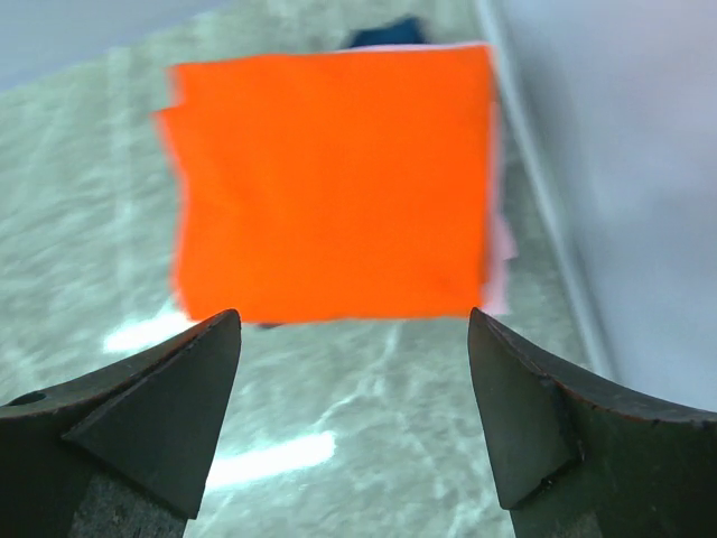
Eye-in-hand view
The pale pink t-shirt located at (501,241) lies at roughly 31.1 centimetres from the camera.
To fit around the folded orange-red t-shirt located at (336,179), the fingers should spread 22.6 centimetres.
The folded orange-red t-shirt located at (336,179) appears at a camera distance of 30.8 centimetres.
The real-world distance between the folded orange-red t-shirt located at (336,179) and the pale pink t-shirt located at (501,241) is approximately 12.4 centimetres.
